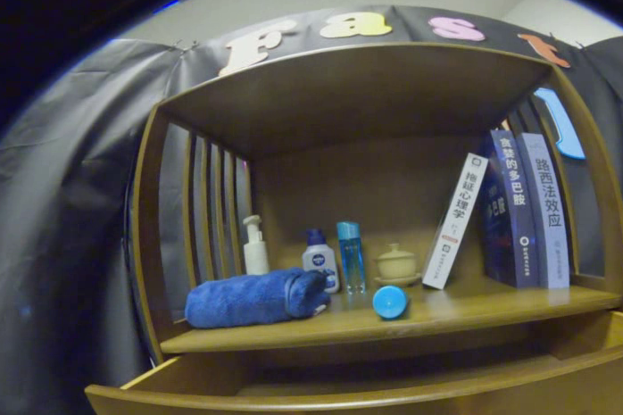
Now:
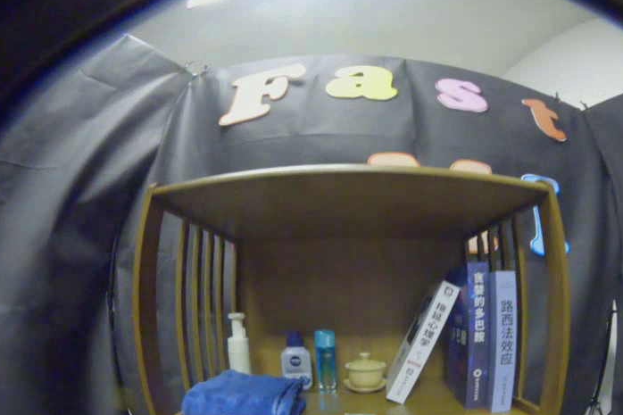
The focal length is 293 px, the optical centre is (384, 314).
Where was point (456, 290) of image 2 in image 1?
[484, 160]
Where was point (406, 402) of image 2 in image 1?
[446, 287]
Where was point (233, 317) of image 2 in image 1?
[248, 221]
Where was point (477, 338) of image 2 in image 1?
[518, 201]
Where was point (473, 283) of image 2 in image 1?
[501, 148]
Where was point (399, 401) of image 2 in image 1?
[437, 285]
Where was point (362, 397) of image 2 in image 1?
hidden
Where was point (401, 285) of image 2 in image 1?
[426, 179]
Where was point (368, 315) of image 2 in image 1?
[395, 212]
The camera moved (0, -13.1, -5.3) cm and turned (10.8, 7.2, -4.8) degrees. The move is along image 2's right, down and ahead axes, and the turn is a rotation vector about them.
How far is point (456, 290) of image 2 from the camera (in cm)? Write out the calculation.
In image 1: (484, 160)
Lens distortion: too large to triangulate
Depth by eye ≈ 48.2 cm
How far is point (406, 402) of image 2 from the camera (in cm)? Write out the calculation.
In image 1: (446, 287)
Lens distortion: too large to triangulate
Depth by eye ≈ 49.6 cm
